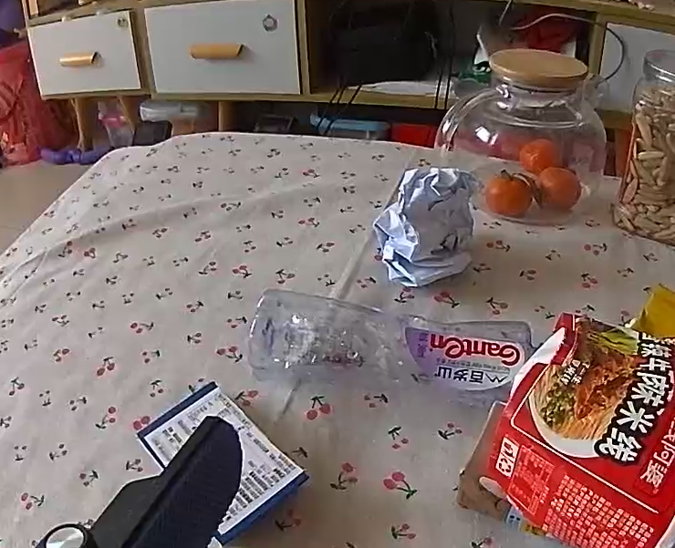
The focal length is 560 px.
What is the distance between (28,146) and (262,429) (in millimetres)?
1520

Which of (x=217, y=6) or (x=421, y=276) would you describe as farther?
(x=217, y=6)

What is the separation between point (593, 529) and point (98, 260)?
435mm

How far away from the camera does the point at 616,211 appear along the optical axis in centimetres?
44.4

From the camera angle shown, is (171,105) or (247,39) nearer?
(247,39)

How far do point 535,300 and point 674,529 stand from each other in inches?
9.42

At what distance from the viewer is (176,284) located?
0.431 m

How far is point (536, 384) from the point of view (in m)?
0.213

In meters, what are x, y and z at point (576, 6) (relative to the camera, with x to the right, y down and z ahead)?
(0.386, -0.462, 0.818)

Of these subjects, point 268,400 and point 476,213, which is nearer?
point 268,400

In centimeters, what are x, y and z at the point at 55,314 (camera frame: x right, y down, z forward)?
(-23.4, 3.2, 41.8)

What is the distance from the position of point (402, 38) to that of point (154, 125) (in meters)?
0.605

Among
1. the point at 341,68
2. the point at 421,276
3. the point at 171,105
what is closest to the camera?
the point at 421,276

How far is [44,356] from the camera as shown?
0.379 meters

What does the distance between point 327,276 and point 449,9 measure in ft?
2.713

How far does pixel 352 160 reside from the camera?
0.555 metres

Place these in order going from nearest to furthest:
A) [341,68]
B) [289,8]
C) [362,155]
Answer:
[362,155]
[289,8]
[341,68]

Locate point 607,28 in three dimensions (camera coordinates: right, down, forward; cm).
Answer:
(44.5, -42.8, 81.7)

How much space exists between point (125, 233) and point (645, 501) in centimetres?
46.4

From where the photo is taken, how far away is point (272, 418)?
12.60 inches

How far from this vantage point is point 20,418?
335 millimetres

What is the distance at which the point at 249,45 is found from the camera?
3.456ft

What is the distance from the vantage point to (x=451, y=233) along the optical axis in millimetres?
397
